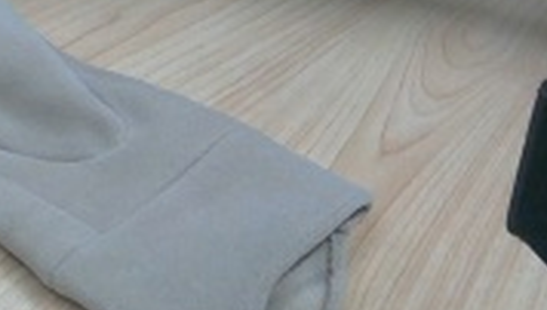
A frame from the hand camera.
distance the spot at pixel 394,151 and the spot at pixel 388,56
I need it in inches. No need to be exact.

3 inches.

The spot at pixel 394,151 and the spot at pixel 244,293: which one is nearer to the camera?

The spot at pixel 244,293.

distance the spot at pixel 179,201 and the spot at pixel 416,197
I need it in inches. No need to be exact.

3 inches.

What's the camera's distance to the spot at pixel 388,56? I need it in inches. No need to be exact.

12 inches.

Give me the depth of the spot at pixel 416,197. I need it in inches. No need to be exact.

9 inches.

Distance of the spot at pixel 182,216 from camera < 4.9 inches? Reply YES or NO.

NO.

